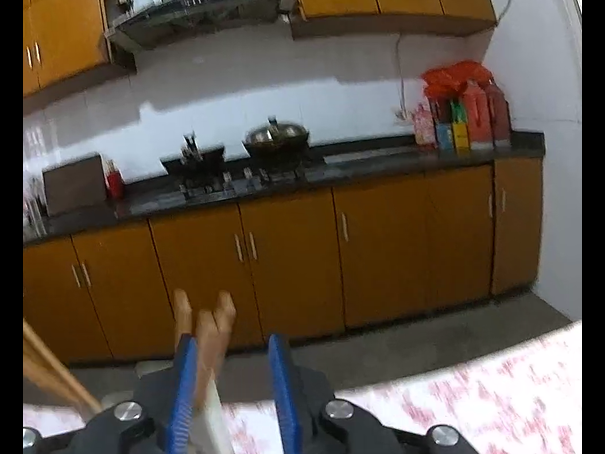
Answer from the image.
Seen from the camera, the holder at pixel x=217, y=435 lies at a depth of 0.26 meters.
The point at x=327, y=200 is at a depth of 1.43 meters.
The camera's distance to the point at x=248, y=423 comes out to 0.40 meters.
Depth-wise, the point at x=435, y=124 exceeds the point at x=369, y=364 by 0.45 meters.
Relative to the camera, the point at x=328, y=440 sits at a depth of 0.07 meters.
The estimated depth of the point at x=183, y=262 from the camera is 1.41 meters.
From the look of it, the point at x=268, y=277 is 1.48 meters from the camera.
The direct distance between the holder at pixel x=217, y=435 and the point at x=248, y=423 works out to 0.15 meters.
